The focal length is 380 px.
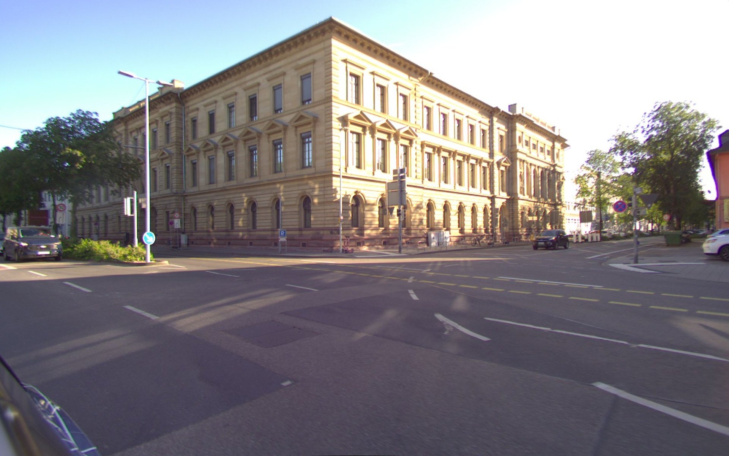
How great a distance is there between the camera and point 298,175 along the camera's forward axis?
98.3 feet

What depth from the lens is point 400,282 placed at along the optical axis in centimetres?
1078

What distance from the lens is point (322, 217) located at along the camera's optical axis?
2821cm

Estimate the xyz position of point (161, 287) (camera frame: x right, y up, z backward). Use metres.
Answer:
(-5.36, -1.60, -10.27)

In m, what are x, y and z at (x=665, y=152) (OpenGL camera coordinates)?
(28.86, 6.82, -35.71)

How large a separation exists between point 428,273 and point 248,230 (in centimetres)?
2447

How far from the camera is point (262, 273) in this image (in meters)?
13.6

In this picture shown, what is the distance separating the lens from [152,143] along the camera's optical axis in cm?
4564

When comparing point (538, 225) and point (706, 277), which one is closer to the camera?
point (706, 277)

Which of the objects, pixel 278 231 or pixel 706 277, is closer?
pixel 706 277

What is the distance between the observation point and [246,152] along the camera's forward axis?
34415mm

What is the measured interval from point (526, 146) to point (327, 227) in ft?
126

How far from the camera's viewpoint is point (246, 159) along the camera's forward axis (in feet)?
113

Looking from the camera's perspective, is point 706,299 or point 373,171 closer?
point 706,299

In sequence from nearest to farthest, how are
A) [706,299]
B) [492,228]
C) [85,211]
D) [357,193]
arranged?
1. [706,299]
2. [357,193]
3. [492,228]
4. [85,211]

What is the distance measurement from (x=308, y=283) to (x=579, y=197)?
6443 centimetres

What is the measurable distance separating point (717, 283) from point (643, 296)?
4850 millimetres

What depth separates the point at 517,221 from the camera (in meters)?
49.9

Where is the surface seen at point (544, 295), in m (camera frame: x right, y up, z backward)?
(4.09, -1.47, -8.34)

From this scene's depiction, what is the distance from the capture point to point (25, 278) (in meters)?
12.8

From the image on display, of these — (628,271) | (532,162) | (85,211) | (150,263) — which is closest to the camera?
(628,271)

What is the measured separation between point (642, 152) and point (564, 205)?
30.4 metres

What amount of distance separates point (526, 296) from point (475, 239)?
36.9 m
